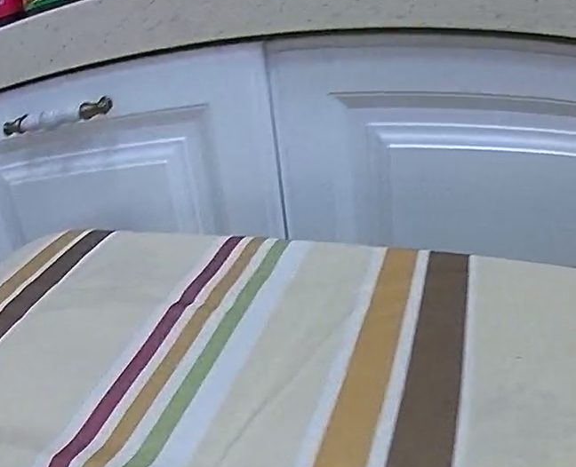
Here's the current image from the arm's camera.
what depth is point x=123, y=22 at
43.5cm
Estimate how far from the lens point x=140, y=19 is.
43.1cm
Quick one: depth of point x=462, y=51?
41.3cm
What distance separates point x=415, y=45 from the camera?
41.9cm
Identify whichever of point x=512, y=24 and point x=372, y=374 lies farther from the camera.
point x=512, y=24
